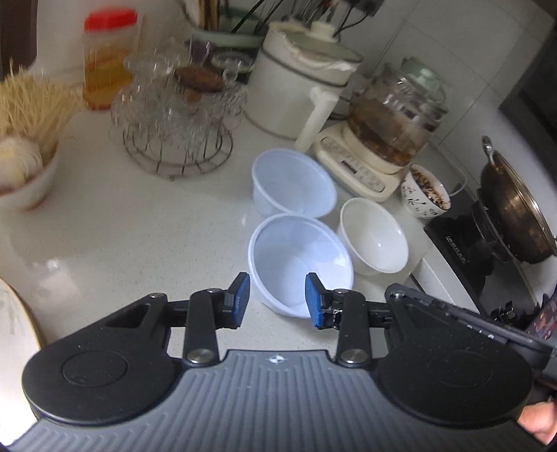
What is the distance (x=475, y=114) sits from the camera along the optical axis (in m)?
0.683

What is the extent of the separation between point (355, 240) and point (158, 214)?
0.277m

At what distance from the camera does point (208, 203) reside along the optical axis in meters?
0.320

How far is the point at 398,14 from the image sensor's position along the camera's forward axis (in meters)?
0.663

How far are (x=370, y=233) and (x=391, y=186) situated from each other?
0.403 ft

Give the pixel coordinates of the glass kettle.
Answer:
[397, 122]

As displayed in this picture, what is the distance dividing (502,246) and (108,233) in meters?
0.765

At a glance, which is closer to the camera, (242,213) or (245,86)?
(242,213)

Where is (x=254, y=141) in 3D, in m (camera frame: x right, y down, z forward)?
(-0.041, -0.131, 0.428)

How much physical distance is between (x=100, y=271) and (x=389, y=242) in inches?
14.96

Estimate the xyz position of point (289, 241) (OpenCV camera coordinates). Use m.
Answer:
(0.013, 0.027, 0.311)

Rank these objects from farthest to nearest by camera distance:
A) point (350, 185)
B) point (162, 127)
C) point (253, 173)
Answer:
point (350, 185) → point (253, 173) → point (162, 127)

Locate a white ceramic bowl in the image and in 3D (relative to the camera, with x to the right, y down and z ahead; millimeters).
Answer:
(374, 238), at (149, 31, 385)

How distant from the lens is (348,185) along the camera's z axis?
1.358ft

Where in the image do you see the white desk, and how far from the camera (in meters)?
(146,243), 0.257 meters

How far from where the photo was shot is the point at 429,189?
1.703ft

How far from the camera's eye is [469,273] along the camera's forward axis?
0.451 meters

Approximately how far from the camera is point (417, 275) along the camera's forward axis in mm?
444

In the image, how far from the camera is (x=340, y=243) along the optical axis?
0.298m

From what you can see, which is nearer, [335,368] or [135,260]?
[335,368]

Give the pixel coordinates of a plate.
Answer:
(14, 334)
